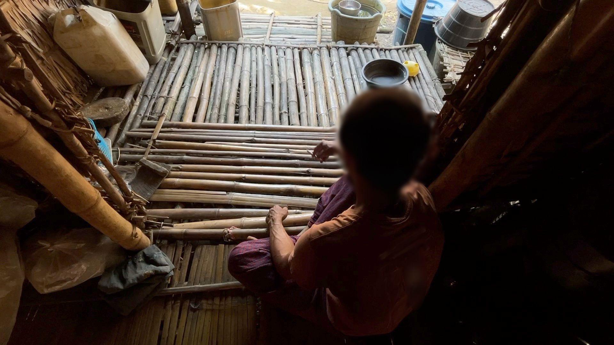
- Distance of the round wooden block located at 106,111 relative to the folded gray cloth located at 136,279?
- 1.12 metres
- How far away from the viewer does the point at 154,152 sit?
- 1.93 metres
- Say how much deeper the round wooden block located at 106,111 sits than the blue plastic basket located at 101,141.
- 0.44 metres
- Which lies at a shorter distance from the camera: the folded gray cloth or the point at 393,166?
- the point at 393,166
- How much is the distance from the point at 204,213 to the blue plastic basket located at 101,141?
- 0.57 metres
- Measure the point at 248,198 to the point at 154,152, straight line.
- 0.62 metres
